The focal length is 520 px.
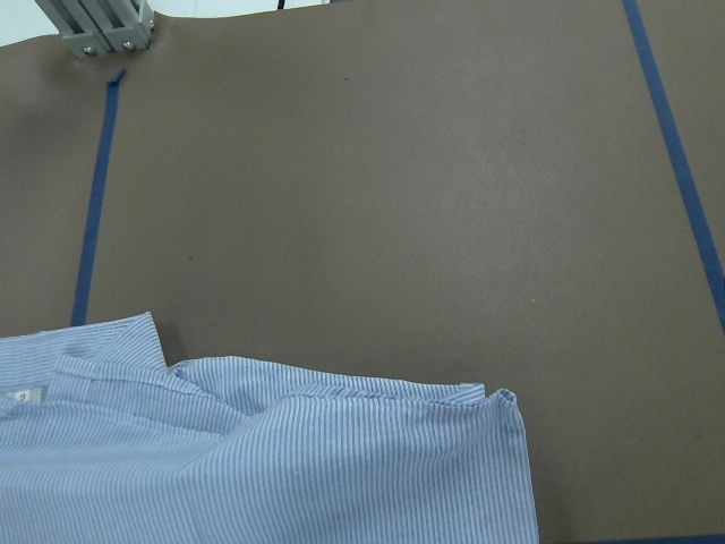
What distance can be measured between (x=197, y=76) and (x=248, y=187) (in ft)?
0.37

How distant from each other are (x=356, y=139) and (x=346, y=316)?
0.13 m

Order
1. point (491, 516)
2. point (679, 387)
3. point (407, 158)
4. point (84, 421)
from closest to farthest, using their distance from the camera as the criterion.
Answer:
1. point (491, 516)
2. point (679, 387)
3. point (84, 421)
4. point (407, 158)

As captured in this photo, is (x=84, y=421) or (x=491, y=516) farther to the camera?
(x=84, y=421)

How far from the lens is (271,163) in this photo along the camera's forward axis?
1.220 ft

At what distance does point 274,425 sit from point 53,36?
0.39 metres

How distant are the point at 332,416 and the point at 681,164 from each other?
10.71 inches

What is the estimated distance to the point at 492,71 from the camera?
38.1 cm

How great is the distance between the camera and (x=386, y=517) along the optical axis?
275 millimetres

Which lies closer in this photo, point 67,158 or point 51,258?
point 51,258

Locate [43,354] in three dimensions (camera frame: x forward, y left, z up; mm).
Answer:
(333, 204, -54)

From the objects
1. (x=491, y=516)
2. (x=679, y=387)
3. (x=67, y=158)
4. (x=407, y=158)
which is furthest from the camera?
(x=67, y=158)

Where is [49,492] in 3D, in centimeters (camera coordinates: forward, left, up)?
(29.9, 18.1, -12.8)

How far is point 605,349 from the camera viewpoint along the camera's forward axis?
11.83 inches

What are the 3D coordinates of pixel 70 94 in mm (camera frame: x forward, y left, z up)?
(417, 234, 140)

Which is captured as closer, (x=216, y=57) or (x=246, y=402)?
(x=246, y=402)

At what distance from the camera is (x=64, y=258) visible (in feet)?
1.19

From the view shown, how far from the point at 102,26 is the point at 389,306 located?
1.013ft

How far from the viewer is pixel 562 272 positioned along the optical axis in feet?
1.05

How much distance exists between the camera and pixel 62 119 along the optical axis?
408 millimetres

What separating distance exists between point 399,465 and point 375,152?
0.21 m

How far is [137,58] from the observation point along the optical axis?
0.42 meters

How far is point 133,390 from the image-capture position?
32.0 centimetres
